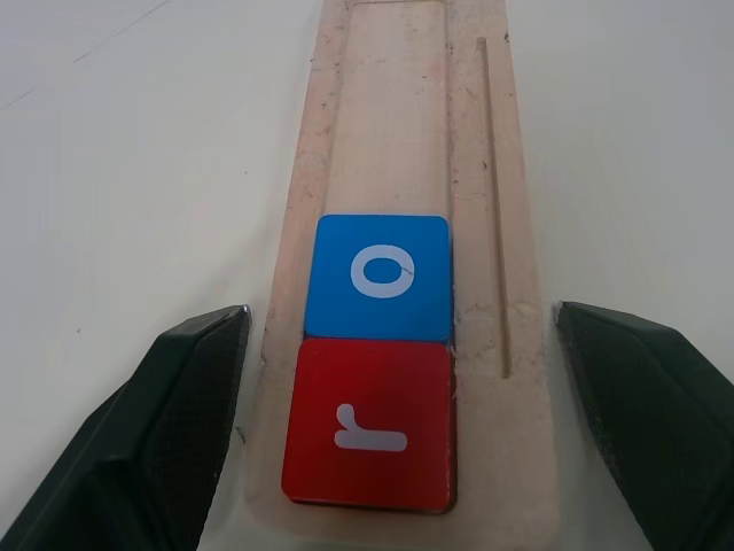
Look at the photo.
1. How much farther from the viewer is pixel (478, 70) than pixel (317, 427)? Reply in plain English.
The camera's distance to pixel (478, 70) is greater than its distance to pixel (317, 427) by 4.1 cm.
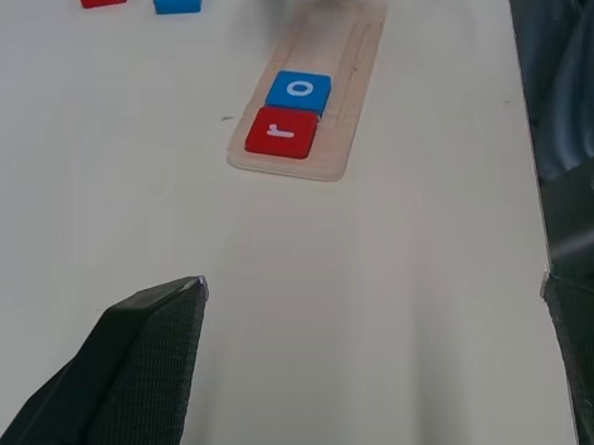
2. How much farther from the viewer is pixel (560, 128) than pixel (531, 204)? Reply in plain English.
The camera's distance to pixel (560, 128) is greater than its distance to pixel (531, 204) by 67.1 cm.
